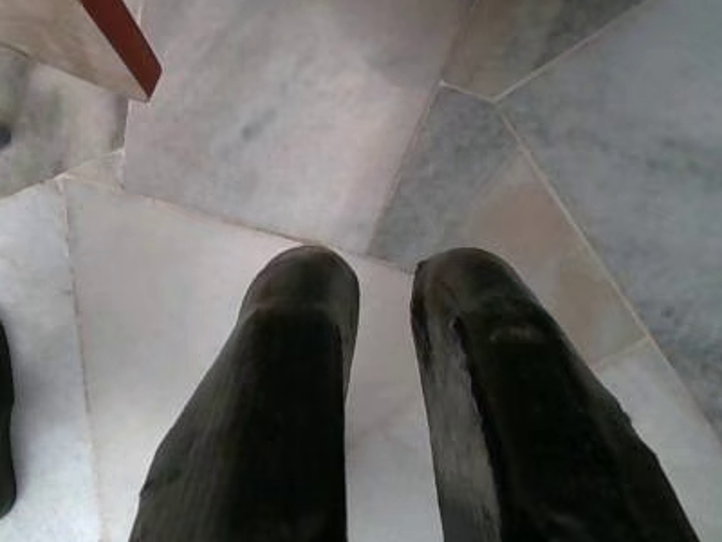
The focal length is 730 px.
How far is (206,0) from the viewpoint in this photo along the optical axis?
2.147 ft

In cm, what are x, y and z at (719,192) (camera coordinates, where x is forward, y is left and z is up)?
(68.0, -33.1, 7.3)

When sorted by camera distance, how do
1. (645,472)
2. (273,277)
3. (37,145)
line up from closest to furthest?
(645,472) < (273,277) < (37,145)

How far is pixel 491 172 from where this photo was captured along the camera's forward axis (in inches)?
26.26

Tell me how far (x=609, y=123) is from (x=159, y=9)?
0.430 m

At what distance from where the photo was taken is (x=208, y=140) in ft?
2.145

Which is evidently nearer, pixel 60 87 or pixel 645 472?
pixel 645 472

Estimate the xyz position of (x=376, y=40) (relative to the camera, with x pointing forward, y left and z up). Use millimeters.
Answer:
(663, -14, 214)

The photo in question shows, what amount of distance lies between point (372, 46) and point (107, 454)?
44.3cm

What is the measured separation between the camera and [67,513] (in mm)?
648

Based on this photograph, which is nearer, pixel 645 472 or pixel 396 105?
pixel 645 472

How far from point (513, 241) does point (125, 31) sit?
1.438 ft

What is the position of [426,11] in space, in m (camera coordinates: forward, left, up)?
(0.665, -0.061, 0.241)

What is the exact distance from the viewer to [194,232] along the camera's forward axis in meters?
0.652

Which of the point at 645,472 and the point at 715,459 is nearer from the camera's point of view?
the point at 645,472

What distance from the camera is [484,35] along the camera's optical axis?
26.27 inches

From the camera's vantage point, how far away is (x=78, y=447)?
648 mm

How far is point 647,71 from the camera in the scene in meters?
0.676

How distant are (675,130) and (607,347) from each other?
21.1 centimetres

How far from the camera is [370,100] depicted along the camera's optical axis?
662 millimetres

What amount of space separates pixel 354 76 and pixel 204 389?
0.616m

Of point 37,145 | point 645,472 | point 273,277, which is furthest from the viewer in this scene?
point 37,145

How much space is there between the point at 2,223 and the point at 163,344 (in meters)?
0.184
